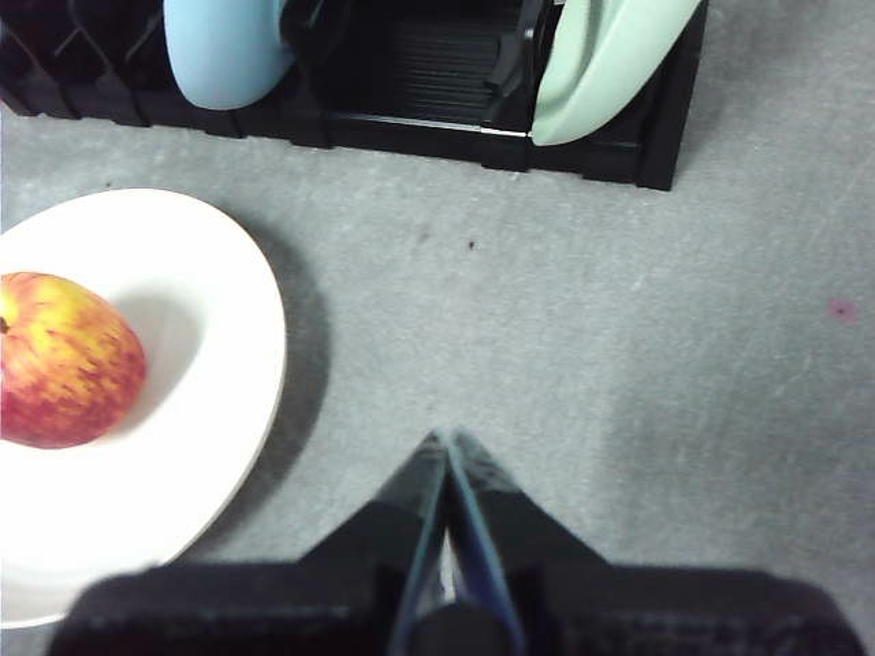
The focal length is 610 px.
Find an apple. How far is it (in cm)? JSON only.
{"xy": [63, 361], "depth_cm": 23.9}
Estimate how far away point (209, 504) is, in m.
0.242
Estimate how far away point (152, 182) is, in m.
0.352
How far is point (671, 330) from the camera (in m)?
0.263
